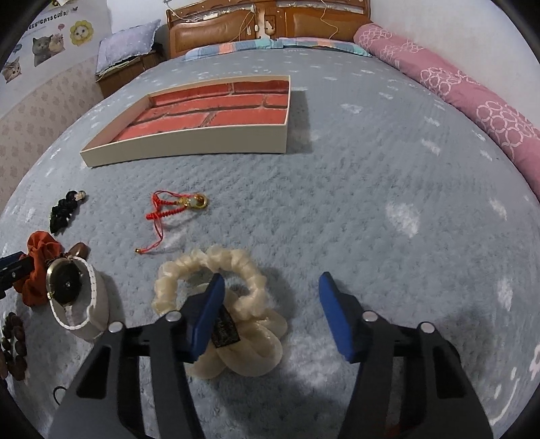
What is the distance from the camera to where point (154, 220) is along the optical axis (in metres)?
0.16

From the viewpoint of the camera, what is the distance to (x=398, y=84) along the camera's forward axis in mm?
451

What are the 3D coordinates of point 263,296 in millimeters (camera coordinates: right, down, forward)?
(-4, 38, 102)

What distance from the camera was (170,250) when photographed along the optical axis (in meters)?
0.15

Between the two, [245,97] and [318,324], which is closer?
[318,324]

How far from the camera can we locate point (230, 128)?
0.629 ft

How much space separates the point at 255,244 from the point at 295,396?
104 millimetres

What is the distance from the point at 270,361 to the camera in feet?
0.29

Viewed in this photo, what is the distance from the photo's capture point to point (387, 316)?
105mm

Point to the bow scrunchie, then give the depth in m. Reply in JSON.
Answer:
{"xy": [251, 305], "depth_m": 0.100}

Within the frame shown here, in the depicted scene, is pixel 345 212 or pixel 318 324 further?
pixel 345 212

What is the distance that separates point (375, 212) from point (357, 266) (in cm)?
5.5

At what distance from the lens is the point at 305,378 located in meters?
0.09

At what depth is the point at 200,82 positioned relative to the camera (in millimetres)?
346

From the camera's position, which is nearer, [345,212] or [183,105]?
[345,212]

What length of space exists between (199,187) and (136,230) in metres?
0.07

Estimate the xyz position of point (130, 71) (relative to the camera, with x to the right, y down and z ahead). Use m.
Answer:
(-1.205, -1.293, 1.121)

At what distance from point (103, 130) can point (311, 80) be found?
465 mm
